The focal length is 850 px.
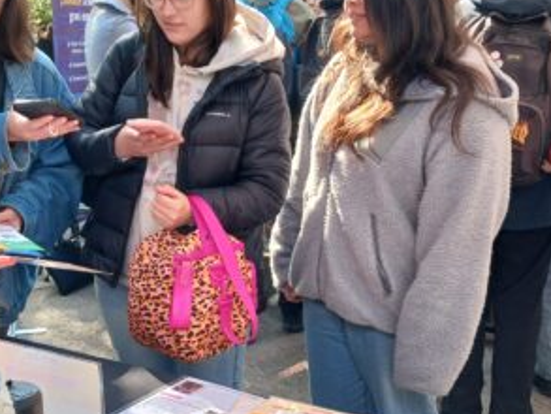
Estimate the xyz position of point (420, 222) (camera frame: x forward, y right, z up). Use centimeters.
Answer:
(206, 35, -4)

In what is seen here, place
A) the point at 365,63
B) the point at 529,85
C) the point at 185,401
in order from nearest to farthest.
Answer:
the point at 185,401 → the point at 365,63 → the point at 529,85

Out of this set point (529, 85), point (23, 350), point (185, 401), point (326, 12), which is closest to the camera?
point (23, 350)

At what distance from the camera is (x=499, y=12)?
299 cm

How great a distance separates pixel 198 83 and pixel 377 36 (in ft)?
1.70

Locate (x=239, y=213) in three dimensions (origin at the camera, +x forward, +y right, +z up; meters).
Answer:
(2.29, -0.10, -0.02)

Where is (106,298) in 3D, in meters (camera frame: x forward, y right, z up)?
(2.40, -0.48, -0.26)

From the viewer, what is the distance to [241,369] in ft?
8.17

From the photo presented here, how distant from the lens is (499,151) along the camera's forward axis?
2.01 metres

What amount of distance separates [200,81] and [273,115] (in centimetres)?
22

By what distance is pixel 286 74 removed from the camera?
4790 mm

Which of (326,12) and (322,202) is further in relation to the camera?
(326,12)

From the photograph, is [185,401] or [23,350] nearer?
[23,350]

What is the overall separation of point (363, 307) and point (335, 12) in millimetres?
2945

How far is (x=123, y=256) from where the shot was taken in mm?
2366

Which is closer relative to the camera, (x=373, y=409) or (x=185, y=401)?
(x=185, y=401)

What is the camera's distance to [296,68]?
4.98 m

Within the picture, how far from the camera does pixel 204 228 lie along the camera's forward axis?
2174 millimetres

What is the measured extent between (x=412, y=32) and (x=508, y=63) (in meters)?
1.06

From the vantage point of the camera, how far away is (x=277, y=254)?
8.44 ft

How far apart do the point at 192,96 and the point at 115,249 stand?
1.55 feet

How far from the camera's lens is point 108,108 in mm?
2459

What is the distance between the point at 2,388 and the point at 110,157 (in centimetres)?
149
